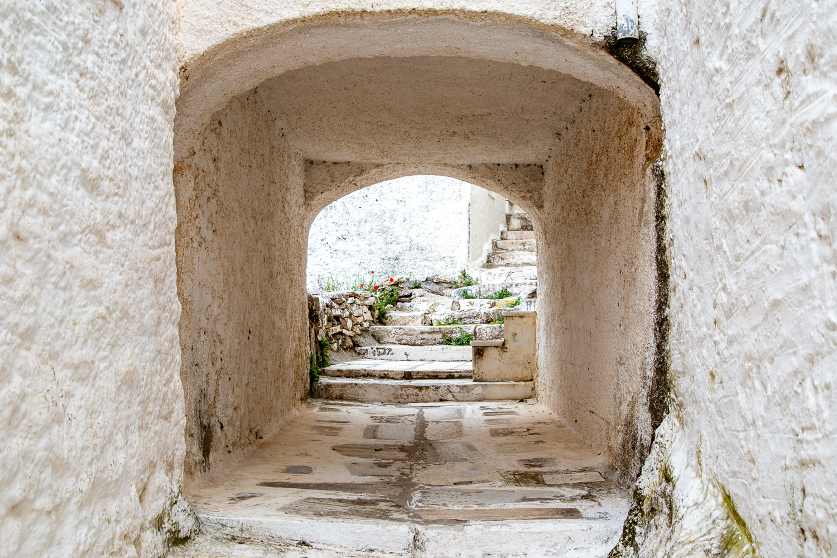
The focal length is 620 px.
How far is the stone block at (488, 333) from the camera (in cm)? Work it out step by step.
Edges: (474, 332), (503, 332)
Real size ≈ 34.0 cm
Size in pixels = 503 − 474 = 29 px
Depth = focal length × real size / size in pixels = 620 × 34.0 / 29 = 726.9 cm
